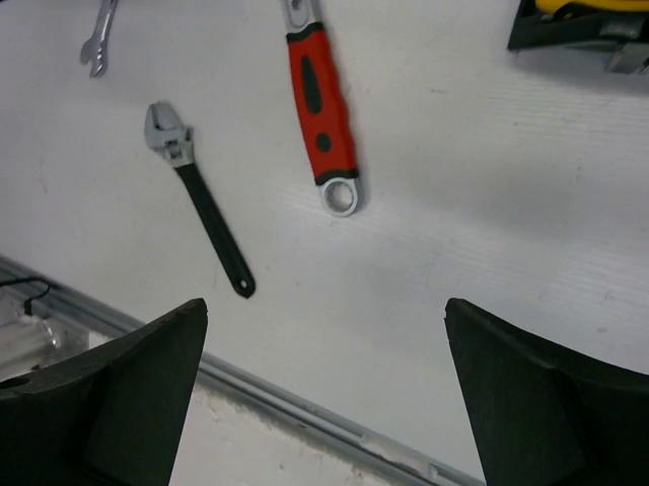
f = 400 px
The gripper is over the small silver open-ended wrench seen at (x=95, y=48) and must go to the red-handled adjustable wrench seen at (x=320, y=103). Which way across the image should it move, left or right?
right
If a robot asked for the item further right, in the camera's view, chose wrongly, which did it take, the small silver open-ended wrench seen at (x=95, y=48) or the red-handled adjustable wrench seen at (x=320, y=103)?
the small silver open-ended wrench
